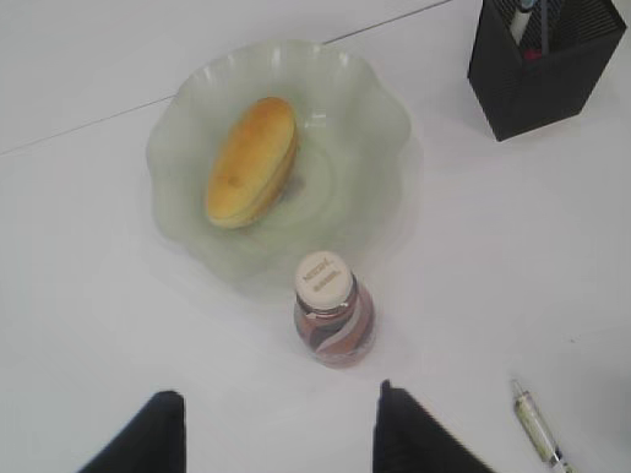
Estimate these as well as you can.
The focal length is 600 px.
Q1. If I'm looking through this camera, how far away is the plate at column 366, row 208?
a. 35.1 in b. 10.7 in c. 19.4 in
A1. c

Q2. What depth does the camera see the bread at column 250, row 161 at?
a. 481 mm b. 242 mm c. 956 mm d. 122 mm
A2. a

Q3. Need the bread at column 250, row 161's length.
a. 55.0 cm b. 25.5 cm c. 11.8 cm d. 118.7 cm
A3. c

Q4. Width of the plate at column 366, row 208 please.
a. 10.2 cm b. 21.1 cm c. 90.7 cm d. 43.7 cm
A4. b

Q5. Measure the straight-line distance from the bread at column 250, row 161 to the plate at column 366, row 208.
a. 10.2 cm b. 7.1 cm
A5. a

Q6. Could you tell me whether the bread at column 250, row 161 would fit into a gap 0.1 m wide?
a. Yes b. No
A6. a

